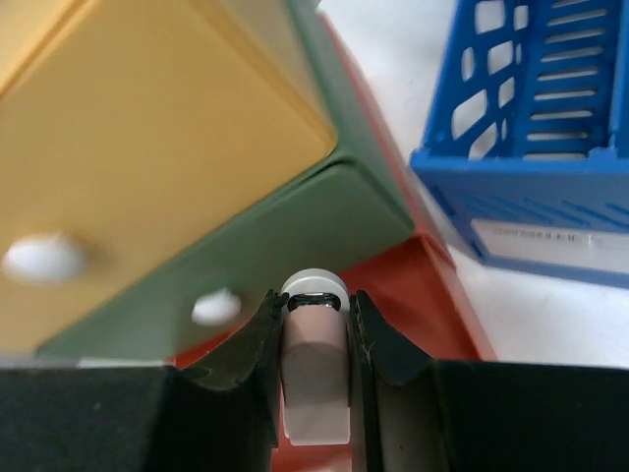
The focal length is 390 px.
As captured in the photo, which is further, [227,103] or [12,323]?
[12,323]

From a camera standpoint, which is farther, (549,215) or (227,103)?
(549,215)

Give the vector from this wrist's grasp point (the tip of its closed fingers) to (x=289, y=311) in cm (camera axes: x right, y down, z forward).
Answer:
(-0.7, -0.1, -2.8)

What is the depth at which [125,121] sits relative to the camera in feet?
0.330

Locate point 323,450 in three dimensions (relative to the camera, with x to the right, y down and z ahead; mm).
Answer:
(3, 132, 238)

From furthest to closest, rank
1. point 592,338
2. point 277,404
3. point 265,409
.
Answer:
point 592,338 → point 277,404 → point 265,409

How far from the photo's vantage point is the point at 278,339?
109 mm

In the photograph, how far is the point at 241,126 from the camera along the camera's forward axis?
110 millimetres

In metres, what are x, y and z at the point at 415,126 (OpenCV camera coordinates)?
(0.072, -0.084, 0.289)

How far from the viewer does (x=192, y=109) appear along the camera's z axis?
0.102 m

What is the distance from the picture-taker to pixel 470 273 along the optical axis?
23.1 centimetres

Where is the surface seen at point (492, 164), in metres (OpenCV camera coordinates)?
(0.052, -0.022, 0.114)

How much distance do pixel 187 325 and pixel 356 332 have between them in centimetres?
13.8

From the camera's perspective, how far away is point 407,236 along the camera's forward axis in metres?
0.178

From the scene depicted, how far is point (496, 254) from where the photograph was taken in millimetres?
194

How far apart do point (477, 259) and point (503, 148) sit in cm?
7.0

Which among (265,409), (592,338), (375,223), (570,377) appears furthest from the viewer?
(592,338)

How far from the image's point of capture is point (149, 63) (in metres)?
0.090

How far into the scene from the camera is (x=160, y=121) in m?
0.103

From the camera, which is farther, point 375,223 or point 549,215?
point 375,223

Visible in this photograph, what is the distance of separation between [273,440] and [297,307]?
37 millimetres

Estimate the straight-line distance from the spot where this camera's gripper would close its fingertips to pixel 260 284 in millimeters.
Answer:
46

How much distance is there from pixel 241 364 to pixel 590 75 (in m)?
0.263

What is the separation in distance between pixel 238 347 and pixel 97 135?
0.221ft

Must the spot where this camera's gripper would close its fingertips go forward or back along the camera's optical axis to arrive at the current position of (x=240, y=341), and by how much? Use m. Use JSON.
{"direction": "back", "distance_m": 0.055}

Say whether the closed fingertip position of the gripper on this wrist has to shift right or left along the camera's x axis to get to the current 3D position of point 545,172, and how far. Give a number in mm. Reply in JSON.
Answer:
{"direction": "right", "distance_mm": 64}

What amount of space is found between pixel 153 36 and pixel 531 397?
0.314 feet
